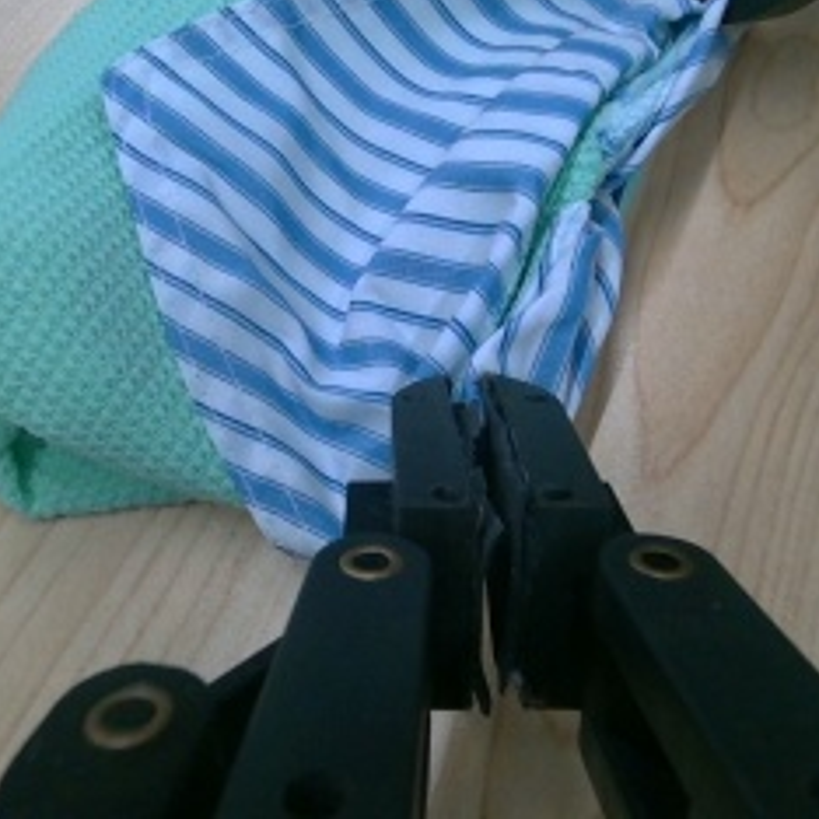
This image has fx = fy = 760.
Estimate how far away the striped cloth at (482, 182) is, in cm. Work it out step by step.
True size: about 10.8 cm
Endpoints: (167, 326), (712, 78)
Size in the image = sqrt((712 - 167)^2 + (326 - 78)^2) = 599 px
Depth = focal length * true size / size in the image = 760 * 10.8 / 599 = 13.7 cm
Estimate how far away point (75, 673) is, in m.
0.125
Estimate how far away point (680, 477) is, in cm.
12.4
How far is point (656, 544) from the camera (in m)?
0.073
